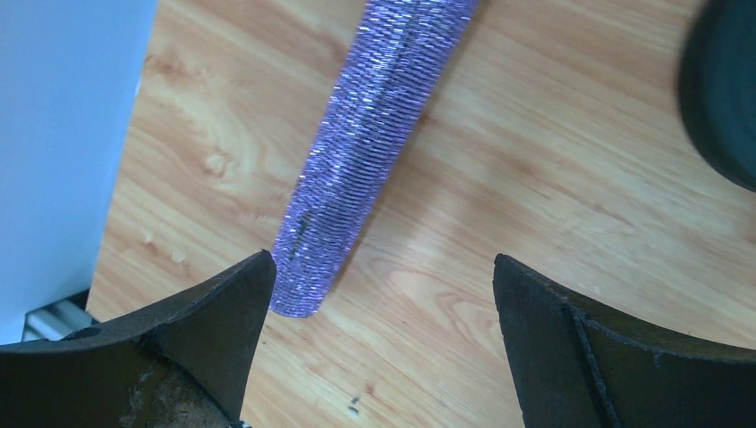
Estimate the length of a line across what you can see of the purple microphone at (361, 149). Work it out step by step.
Physical size ≈ 3.7 cm
Edge pixels: (320, 127), (392, 165)
Size in pixels = sqrt((392 - 320)^2 + (165 - 127)^2) = 81 px
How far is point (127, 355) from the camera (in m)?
0.065
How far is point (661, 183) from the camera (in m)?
0.172
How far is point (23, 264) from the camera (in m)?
0.279
